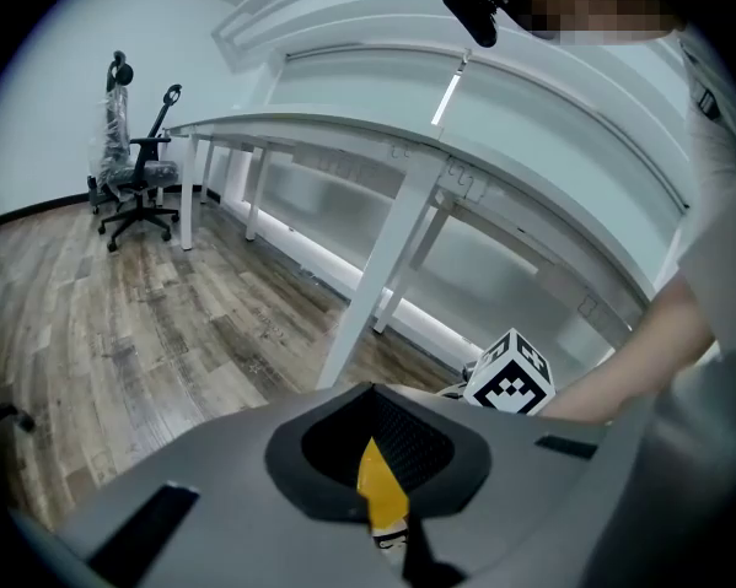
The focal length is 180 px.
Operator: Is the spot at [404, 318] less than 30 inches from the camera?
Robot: No.
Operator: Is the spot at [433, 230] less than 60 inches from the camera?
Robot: Yes.
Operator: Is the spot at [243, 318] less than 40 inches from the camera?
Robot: Yes.
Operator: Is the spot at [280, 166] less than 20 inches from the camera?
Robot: No.
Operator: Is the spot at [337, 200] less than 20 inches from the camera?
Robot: No.
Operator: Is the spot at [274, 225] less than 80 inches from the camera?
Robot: Yes.
